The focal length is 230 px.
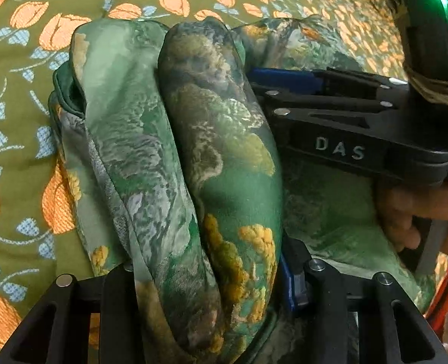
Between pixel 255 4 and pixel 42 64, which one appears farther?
pixel 255 4

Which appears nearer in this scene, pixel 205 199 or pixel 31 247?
pixel 205 199

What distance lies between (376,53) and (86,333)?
32.74 inches

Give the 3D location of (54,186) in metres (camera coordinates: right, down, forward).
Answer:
(-0.110, 0.005, 0.125)

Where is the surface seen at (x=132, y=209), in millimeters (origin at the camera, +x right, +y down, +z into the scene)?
(-29, 9, 71)

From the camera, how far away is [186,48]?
7.8cm

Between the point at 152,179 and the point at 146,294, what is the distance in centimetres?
3.9

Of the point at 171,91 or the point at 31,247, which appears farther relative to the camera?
the point at 31,247

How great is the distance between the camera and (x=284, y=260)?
8.6cm

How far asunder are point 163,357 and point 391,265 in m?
0.117

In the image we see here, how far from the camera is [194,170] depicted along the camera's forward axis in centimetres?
7.9

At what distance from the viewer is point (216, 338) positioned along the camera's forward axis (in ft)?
0.236

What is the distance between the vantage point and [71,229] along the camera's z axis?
0.124 m

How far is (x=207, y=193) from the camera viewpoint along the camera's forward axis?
0.077 meters

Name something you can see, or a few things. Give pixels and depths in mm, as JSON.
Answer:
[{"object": "large green garment", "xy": [213, 152], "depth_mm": 77}]

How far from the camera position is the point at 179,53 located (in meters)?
0.079

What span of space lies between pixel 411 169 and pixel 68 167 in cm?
15.3

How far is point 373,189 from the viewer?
0.097 m
